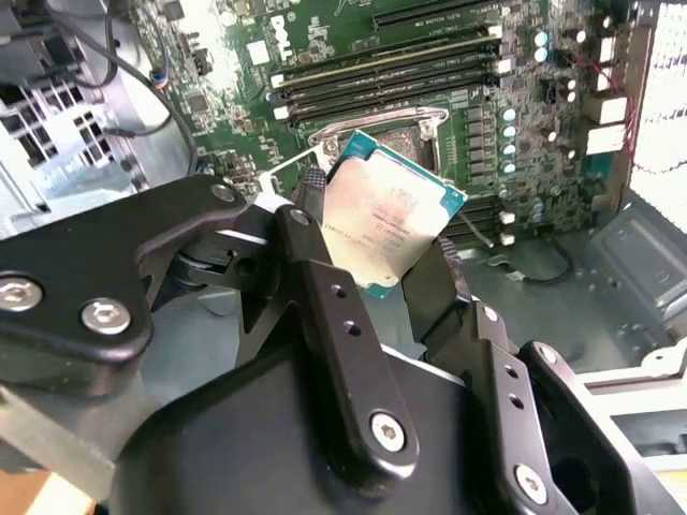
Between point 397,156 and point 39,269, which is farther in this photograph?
point 397,156

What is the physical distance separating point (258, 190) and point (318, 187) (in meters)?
0.218

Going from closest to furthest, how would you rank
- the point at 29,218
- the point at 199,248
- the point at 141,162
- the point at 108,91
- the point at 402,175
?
1. the point at 199,248
2. the point at 402,175
3. the point at 29,218
4. the point at 108,91
5. the point at 141,162

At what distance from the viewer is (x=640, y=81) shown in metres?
0.255

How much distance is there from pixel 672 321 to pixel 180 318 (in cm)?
35.6

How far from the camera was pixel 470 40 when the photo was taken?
0.271 meters

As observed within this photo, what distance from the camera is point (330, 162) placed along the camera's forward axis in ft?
1.044

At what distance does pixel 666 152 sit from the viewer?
334mm

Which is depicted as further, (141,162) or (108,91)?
(141,162)

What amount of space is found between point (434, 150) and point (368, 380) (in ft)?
0.895

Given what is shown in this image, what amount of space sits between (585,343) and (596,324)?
0.020 metres

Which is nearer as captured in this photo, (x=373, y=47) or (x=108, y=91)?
(x=373, y=47)

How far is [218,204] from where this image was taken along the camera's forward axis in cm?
9.9

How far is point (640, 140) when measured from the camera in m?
0.267

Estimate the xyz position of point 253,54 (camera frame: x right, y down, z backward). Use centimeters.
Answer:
(-5.9, -13.5, -28.4)

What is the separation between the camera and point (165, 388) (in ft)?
1.026

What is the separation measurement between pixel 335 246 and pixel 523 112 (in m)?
0.221

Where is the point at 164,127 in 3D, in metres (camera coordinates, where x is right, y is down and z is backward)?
(-0.137, -0.099, -0.328)

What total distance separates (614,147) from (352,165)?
234mm

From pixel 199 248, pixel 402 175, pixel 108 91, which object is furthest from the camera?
pixel 108 91

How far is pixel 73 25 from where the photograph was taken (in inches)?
10.22

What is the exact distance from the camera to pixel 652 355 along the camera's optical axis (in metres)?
0.226

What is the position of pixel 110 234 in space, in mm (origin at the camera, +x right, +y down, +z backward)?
(-41, -4, -74)
